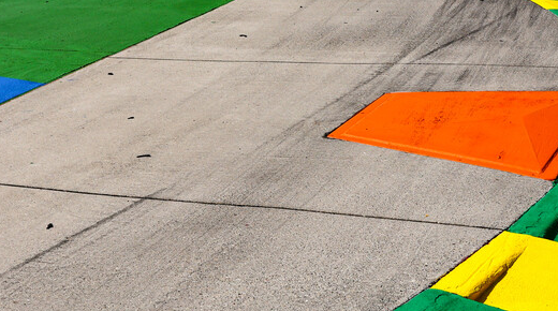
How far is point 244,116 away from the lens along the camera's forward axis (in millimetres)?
6071

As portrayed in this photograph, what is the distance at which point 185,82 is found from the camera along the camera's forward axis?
6.92 meters

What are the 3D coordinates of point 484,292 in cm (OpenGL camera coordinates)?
(83, -55, -362)

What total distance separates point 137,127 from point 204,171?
985 mm

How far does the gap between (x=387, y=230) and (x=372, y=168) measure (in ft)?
2.71

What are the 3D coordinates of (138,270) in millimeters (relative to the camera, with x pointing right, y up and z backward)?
(-598, -493, -3913)

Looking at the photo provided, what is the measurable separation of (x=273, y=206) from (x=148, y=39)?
4.13 m

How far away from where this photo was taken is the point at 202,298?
3.68m

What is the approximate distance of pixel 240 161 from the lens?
5.23 m

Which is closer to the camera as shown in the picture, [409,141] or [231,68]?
[409,141]

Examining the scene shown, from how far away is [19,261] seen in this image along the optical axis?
405 cm

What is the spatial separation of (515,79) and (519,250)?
2963 mm

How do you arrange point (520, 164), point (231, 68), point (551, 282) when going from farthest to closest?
point (231, 68) > point (520, 164) > point (551, 282)

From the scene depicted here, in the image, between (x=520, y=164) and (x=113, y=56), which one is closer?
(x=520, y=164)

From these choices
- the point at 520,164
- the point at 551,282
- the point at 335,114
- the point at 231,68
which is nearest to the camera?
the point at 551,282

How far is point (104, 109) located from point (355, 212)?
8.16 ft

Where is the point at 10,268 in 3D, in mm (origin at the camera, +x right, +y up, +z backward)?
(-1162, -489, -3983)

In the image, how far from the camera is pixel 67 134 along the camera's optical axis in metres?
5.78

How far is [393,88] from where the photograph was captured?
6.54 metres

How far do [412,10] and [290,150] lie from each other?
14.6 ft

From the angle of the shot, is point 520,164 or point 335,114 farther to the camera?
point 335,114

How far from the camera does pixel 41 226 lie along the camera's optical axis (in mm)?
4407

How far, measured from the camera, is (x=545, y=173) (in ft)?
15.8
